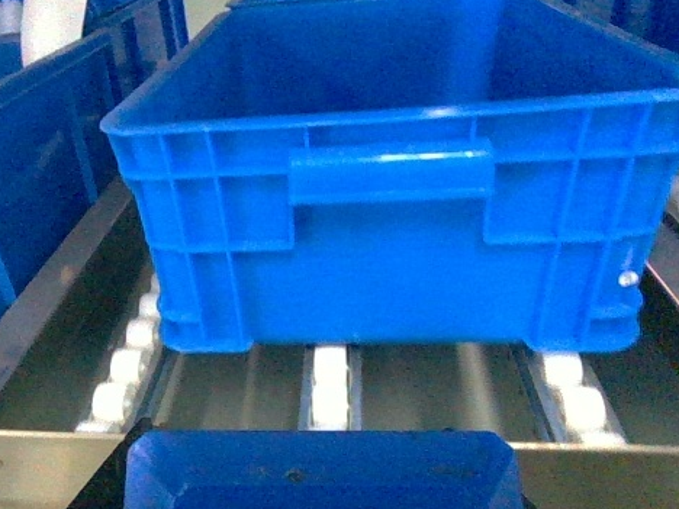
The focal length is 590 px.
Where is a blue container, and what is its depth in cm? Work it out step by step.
Position in the image: (356, 171)
Opposite edges: (121, 169), (678, 167)
Apparent size = √((678 - 121)² + (169 - 167)²) = 557 px
True size ≈ 29.3 cm
Distance = focal length · true size / apparent size = 590 · 29.3 / 557 = 31.0 cm
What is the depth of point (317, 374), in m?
0.39
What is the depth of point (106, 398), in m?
0.39
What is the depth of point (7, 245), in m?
0.47
